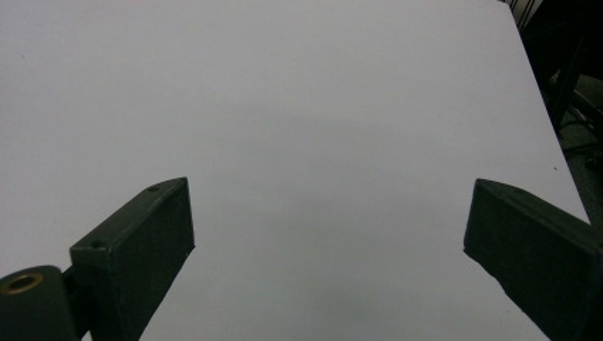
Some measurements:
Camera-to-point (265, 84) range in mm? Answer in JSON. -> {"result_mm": 204}
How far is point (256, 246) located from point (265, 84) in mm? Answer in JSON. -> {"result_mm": 109}
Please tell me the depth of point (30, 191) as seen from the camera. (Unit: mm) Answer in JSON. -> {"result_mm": 148}
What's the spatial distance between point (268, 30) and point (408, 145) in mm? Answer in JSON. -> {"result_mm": 137}
